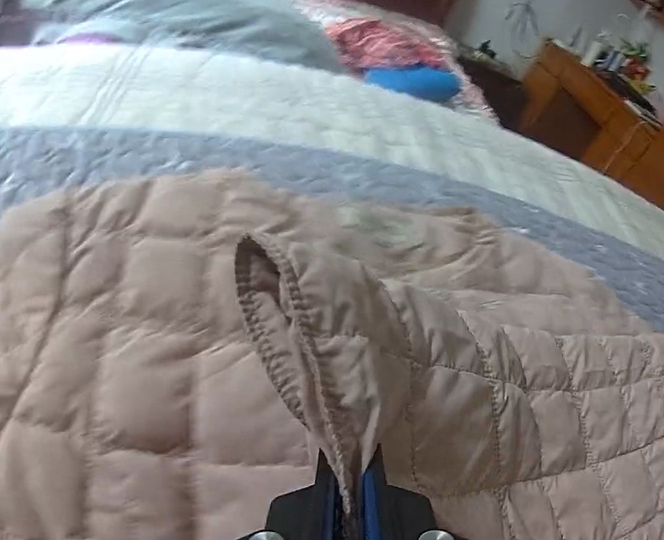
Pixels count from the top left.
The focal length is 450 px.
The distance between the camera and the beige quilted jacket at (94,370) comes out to 8 in.
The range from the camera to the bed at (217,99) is 17 in.
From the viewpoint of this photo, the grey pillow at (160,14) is 26 in away.
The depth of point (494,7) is 89 in.
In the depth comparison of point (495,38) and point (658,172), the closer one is point (658,172).
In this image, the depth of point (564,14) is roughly 88 in.
